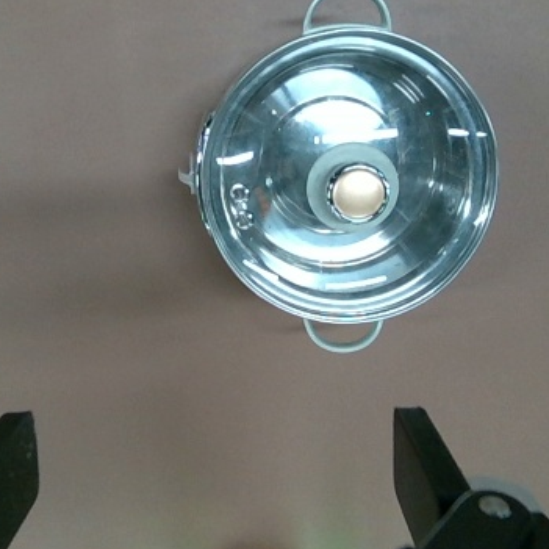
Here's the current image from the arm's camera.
The width across the pot at (340, 177) works out to 239 millimetres.
